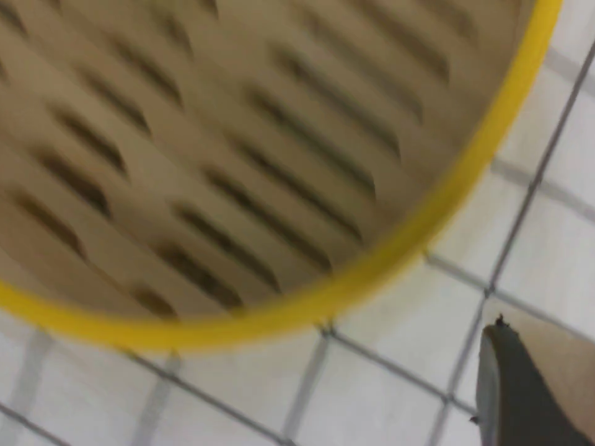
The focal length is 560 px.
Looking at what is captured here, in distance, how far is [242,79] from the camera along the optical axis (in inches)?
7.23

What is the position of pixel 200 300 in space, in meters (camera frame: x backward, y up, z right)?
(-0.175, -0.024, -0.030)

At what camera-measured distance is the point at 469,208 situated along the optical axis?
20.2cm

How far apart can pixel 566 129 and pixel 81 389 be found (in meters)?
0.201

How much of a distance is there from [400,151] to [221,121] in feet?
0.191

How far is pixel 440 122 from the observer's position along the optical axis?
0.568 feet

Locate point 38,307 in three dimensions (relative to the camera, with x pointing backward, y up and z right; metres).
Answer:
(-0.148, -0.021, -0.065)

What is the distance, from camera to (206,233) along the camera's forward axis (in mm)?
182

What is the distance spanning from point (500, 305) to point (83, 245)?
14.2 cm

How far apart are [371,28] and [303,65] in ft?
0.080

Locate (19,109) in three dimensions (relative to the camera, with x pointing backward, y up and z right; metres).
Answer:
(-0.193, 0.037, -0.090)

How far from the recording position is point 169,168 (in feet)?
0.605

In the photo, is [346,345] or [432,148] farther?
[346,345]

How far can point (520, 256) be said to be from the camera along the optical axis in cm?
19.8

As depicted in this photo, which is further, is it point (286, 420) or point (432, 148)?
point (286, 420)

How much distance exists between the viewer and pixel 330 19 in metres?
0.179

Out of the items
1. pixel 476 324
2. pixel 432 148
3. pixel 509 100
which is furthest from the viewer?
pixel 476 324

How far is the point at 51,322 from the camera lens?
5.79 inches

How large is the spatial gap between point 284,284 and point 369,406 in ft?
0.196

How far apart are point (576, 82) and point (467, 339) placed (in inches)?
4.03

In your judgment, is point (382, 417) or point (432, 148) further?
point (382, 417)

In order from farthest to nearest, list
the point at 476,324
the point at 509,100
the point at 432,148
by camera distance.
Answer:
1. the point at 476,324
2. the point at 432,148
3. the point at 509,100

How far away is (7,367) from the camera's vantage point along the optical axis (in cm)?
21.7
